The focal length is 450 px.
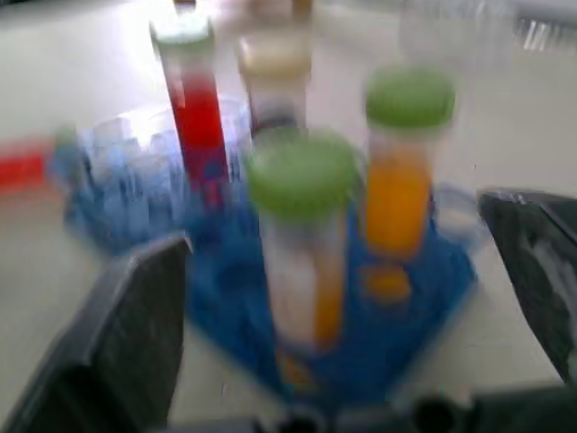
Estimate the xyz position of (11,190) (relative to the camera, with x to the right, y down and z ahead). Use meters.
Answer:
(-0.182, -0.017, 0.294)

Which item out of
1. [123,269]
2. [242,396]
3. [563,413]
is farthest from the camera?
[242,396]

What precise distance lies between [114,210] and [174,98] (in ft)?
0.23

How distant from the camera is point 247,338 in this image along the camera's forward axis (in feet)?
0.60

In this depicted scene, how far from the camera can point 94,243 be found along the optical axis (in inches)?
9.94

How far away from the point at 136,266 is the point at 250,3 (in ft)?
2.03

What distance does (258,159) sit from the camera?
0.12m

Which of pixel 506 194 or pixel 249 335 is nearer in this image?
pixel 506 194

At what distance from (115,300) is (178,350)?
26 mm

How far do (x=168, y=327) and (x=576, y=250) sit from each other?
0.07 meters

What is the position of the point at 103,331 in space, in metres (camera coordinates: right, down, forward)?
(-0.027, 0.017, 0.065)

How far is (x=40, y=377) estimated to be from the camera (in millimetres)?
61

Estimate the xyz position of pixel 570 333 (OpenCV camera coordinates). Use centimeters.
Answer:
(4.4, 1.8, 6.9)

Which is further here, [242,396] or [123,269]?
[242,396]

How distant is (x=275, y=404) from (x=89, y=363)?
0.438 feet

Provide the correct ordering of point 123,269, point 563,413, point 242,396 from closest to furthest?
point 563,413, point 123,269, point 242,396

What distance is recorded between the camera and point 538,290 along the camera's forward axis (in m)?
0.08

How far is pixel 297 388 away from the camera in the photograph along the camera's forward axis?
0.17 metres

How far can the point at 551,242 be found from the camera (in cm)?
7.2

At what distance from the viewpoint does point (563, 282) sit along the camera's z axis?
0.07 metres

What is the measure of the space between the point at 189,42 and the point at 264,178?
133mm

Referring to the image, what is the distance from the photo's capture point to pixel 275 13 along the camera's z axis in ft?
2.08

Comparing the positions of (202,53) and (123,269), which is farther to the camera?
(202,53)
